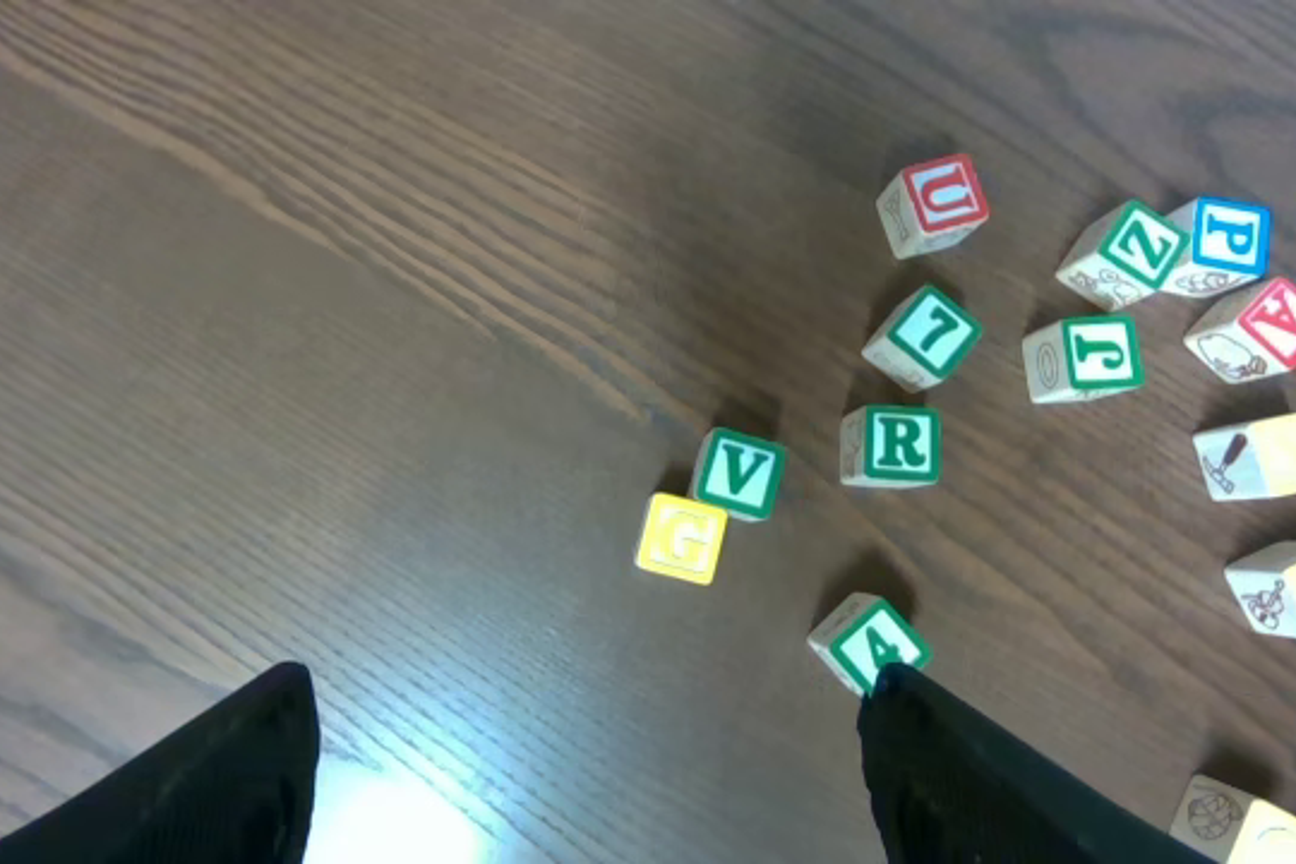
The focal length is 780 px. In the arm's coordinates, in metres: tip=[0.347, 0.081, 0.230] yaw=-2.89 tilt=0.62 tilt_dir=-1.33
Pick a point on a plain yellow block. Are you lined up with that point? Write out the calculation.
Plain yellow block: at (687, 524)
Where the gripper would land if lowered straight down: (575, 602)
Error right in the image ~ 0.043 m
Error up in the image ~ 0.031 m
Image right, in the arm's axes = (cos(yaw), sin(yaw)) = (cos(-2.89), sin(-2.89)) = (-0.969, -0.249)
Image up, in the arm's axes = (-sin(yaw), cos(yaw)) = (0.249, -0.969)
Move = error right * image right + error up * image up = 0.043 * (-0.969, -0.249) + 0.031 * (0.249, -0.969) = (-0.034, -0.041) m
New position = tip + move = (0.347, 0.081) + (-0.034, -0.041) = (0.313, 0.040) m
Distance to move = sqrt((-0.034)**2 + (-0.041)**2) = 0.053 m
Lined up (within 0.02 m)? 0.053 >= 0.02, so no
